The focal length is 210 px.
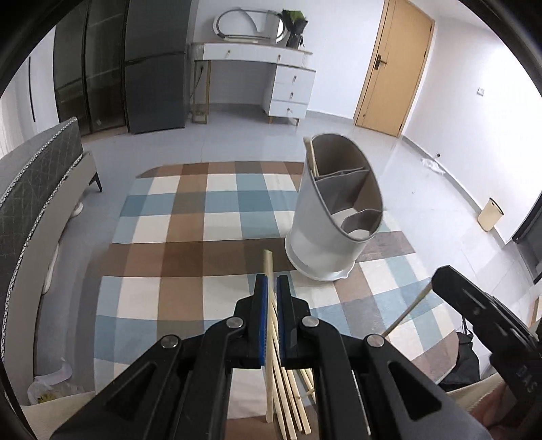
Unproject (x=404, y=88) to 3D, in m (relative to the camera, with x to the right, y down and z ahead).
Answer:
(1.804, -1.914, 1.873)

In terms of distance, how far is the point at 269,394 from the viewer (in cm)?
18.0

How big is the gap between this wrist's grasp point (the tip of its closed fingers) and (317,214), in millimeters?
117

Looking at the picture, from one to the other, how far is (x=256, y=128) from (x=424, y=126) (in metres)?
2.360

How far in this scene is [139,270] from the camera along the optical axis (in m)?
0.265

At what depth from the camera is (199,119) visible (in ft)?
5.207

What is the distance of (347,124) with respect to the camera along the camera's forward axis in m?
2.237

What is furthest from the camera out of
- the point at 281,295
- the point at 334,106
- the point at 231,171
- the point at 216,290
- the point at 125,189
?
the point at 334,106

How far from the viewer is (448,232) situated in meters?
1.085

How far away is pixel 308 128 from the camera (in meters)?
1.806

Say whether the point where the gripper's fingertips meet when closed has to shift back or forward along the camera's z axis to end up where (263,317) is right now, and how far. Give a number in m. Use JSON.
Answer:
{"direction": "back", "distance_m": 0.048}

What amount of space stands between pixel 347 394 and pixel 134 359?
0.852 ft

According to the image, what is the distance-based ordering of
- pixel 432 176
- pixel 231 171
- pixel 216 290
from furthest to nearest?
pixel 432 176 → pixel 231 171 → pixel 216 290

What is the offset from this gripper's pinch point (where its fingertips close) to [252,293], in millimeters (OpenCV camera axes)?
(-24, 51, 144)

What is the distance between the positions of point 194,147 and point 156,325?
1.279 metres

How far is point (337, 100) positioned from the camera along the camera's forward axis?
2015 mm

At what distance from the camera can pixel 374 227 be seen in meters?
0.247

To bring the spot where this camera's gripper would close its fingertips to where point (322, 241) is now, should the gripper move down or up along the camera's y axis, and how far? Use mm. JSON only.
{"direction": "up", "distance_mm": 23}

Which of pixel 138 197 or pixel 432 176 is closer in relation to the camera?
pixel 138 197

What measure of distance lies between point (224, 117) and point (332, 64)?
1.335m

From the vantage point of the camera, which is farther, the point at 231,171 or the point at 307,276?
the point at 231,171

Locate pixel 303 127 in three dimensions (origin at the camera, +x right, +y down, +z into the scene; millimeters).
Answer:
(314, -972, 1786)

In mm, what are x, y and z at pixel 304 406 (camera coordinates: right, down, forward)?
(39, 205, 177)

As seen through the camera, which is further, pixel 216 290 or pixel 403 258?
pixel 403 258

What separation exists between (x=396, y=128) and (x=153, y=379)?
3.387 metres

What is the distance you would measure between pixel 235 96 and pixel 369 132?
5.541ft

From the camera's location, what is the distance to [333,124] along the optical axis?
210.0cm
